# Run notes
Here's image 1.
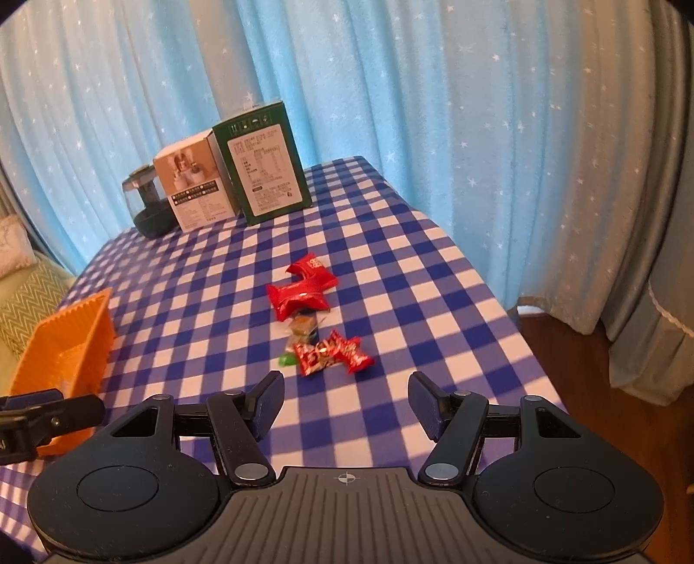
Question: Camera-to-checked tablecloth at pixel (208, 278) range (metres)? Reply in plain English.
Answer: Roughly 0.476 meters.

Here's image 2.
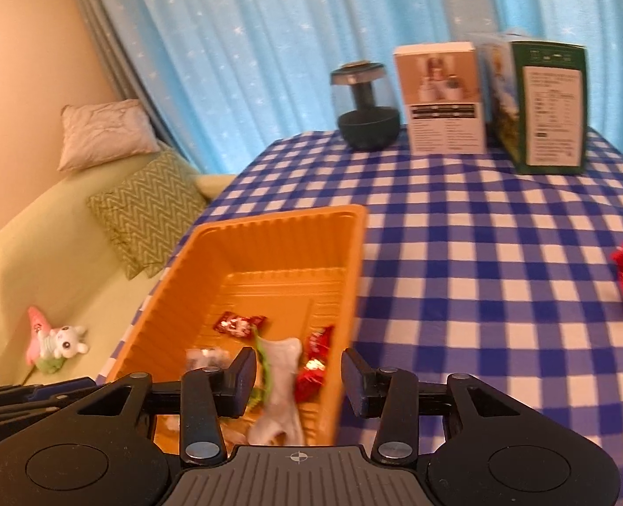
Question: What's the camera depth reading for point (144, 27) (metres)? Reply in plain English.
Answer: Looks like 0.989 meters.

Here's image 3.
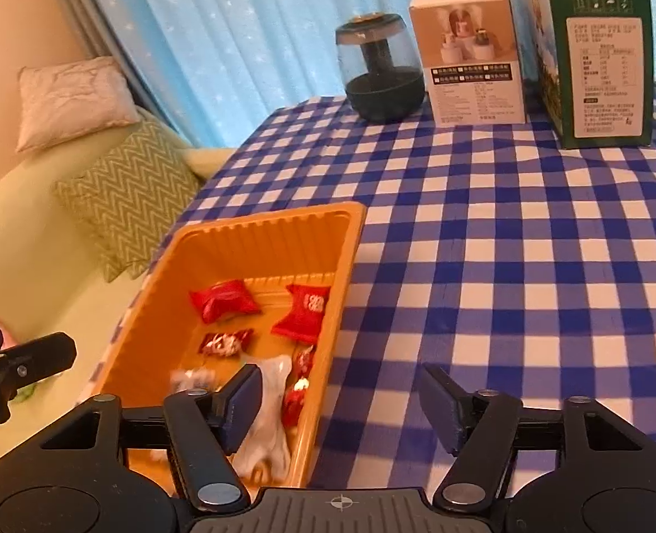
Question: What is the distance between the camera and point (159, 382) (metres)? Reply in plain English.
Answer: 0.365 meters.

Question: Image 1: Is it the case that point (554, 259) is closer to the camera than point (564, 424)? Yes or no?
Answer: no

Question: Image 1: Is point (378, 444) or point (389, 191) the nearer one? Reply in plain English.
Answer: It's point (378, 444).

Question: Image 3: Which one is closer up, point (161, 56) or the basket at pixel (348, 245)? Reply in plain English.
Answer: The closer one is the basket at pixel (348, 245).

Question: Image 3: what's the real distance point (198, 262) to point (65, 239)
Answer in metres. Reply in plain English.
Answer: Straight line: 1.008 meters.

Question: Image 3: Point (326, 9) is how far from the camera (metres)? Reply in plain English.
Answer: Approximately 0.835 meters.

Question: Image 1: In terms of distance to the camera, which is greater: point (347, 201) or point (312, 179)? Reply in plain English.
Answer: Point (312, 179), by depth.

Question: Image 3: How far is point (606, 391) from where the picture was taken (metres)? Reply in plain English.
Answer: Close to 0.240 meters.

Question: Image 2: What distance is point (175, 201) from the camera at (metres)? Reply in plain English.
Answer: Approximately 1.175 meters.

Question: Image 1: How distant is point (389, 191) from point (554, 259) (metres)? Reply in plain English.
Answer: Just about 0.822 meters.

